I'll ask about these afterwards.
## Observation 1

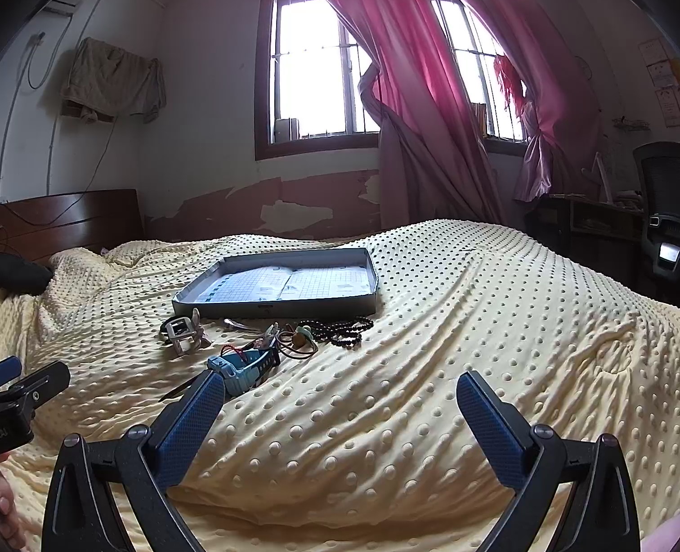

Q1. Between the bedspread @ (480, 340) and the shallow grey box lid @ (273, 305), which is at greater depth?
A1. Of the bedspread @ (480, 340) and the shallow grey box lid @ (273, 305), the one with the larger depth is the shallow grey box lid.

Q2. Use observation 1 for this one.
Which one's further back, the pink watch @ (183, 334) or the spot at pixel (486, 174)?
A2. Of the pink watch @ (183, 334) and the spot at pixel (486, 174), the more remote from the camera is the spot at pixel (486, 174).

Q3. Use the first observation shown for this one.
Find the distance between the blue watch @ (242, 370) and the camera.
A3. The z-distance from the camera to the blue watch @ (242, 370) is 25.5 cm.

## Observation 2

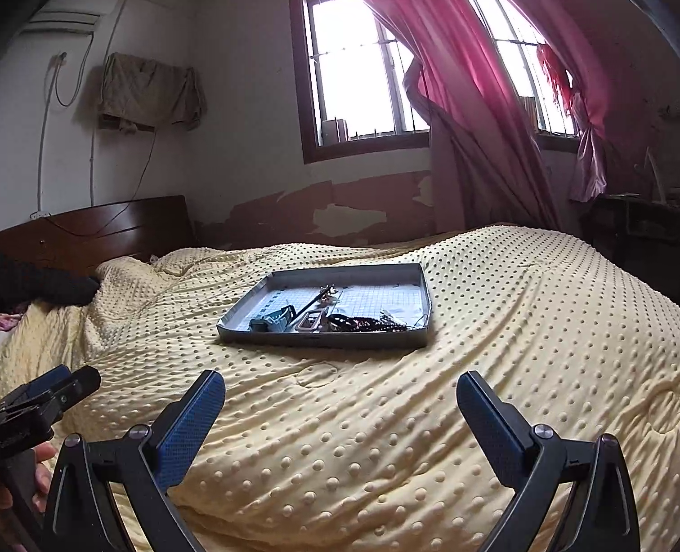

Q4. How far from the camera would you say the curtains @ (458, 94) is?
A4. From where the picture was taken, the curtains @ (458, 94) are about 98.4 cm away.

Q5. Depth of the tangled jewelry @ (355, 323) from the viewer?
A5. The tangled jewelry @ (355, 323) has a depth from the camera of 41.2 cm.

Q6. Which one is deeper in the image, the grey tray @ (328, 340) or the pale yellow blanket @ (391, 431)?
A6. Seen from the camera, of the pale yellow blanket @ (391, 431) and the grey tray @ (328, 340) the further one is the grey tray.

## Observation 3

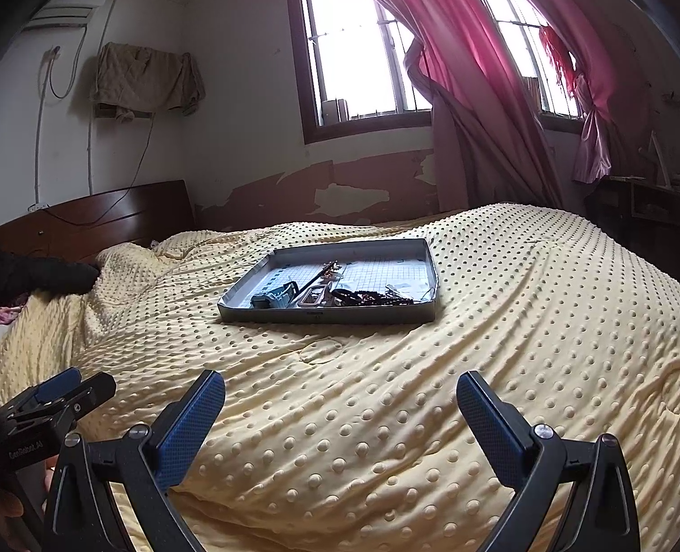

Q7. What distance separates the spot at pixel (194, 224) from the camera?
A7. The estimated depth of the spot at pixel (194, 224) from the camera is 159.1 cm.

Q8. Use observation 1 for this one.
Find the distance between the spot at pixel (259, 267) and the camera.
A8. The scene depth at the spot at pixel (259, 267) is 63.0 cm.

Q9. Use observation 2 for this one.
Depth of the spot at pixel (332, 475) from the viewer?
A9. In camera coordinates, the spot at pixel (332, 475) has a depth of 18.2 cm.

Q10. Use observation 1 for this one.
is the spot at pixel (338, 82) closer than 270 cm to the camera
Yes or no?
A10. yes

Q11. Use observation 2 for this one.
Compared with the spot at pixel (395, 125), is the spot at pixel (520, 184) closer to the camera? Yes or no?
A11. yes

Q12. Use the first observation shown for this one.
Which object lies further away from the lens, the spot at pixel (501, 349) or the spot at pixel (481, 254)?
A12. Of the spot at pixel (501, 349) and the spot at pixel (481, 254), the one sitting further away is the spot at pixel (481, 254).

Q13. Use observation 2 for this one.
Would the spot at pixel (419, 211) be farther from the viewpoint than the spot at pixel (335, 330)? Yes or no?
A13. yes

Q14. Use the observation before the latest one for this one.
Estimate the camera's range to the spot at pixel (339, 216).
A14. The spot at pixel (339, 216) sits 137.7 cm from the camera.

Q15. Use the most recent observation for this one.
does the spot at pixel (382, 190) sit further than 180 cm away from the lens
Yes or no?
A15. no

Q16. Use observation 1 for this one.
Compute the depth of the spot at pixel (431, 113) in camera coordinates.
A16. The distance from the camera to the spot at pixel (431, 113) is 107.4 cm.

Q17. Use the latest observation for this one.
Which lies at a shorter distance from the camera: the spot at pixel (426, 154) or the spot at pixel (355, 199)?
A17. Checking the spot at pixel (426, 154) against the spot at pixel (355, 199), the one with less depth is the spot at pixel (426, 154).

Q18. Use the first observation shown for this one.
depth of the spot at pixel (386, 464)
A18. The camera is separated from the spot at pixel (386, 464) by 16.9 cm.

